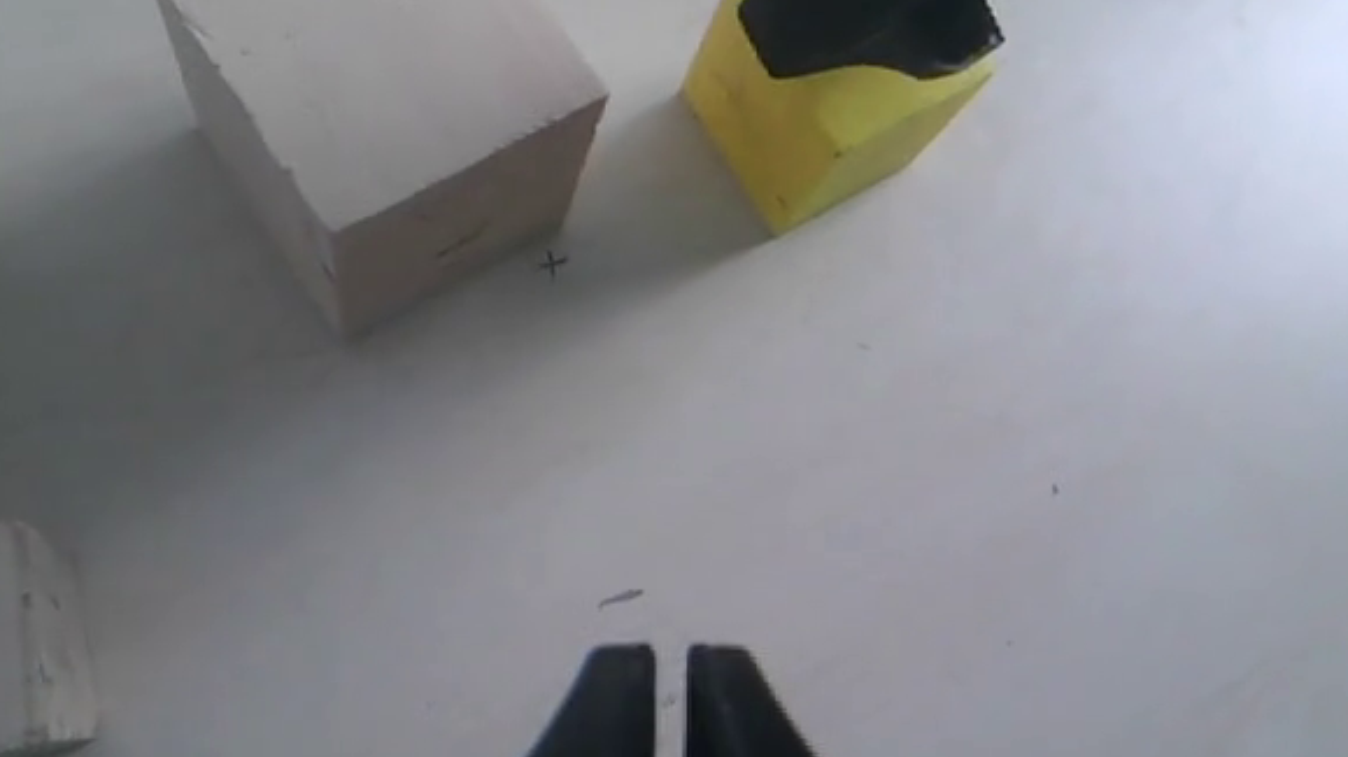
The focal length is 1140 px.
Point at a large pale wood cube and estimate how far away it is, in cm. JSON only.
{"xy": [10, 658], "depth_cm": 25.2}
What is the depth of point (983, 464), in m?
0.377
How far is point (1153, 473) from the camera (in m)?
0.391
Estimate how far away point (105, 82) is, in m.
0.338
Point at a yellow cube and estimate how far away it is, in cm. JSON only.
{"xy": [806, 140], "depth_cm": 33.2}
